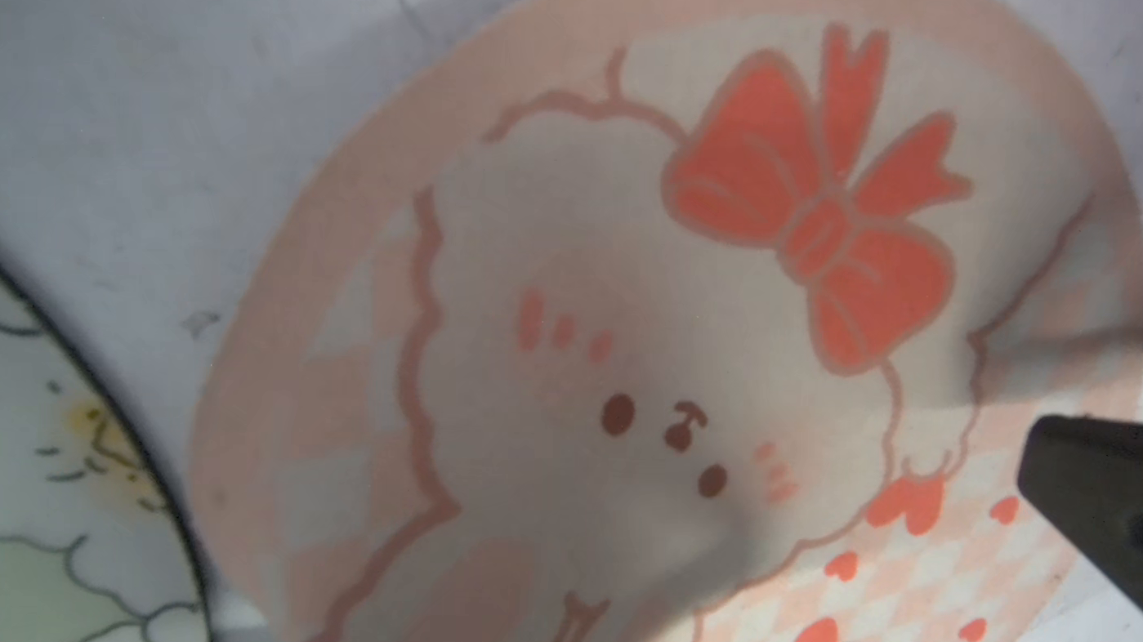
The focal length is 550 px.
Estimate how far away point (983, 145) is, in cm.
8.4
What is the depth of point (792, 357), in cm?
8.8
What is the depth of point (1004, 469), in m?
0.11
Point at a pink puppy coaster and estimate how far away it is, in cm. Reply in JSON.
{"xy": [675, 306], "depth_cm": 8.0}
